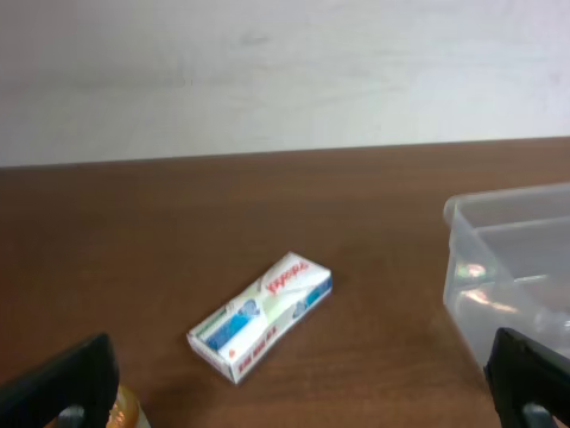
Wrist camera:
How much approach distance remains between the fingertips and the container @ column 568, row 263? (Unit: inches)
9.2
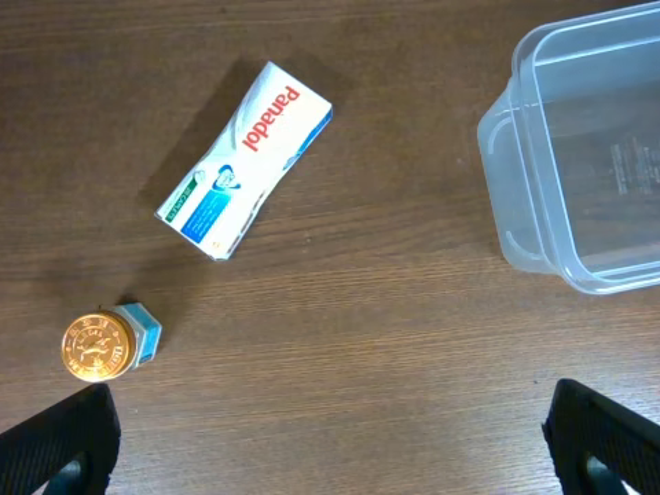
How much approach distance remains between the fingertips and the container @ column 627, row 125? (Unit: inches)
9.8
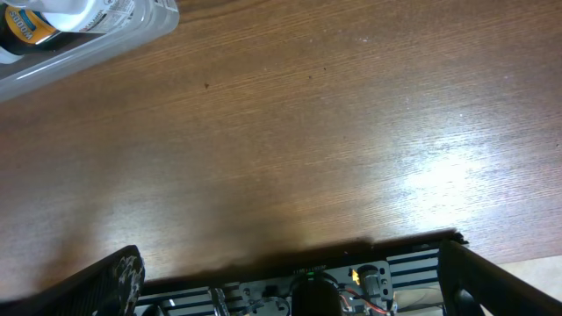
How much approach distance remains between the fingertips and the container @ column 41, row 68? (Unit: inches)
7.7
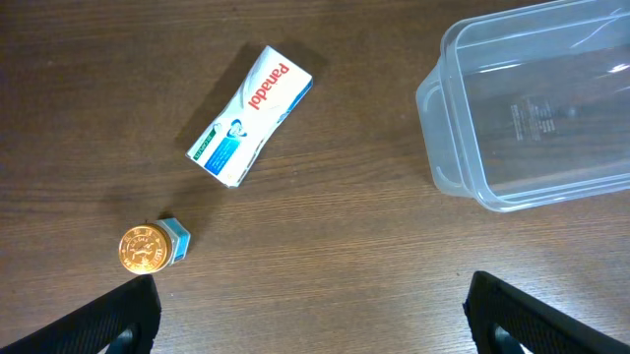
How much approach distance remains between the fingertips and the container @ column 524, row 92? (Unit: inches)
9.7
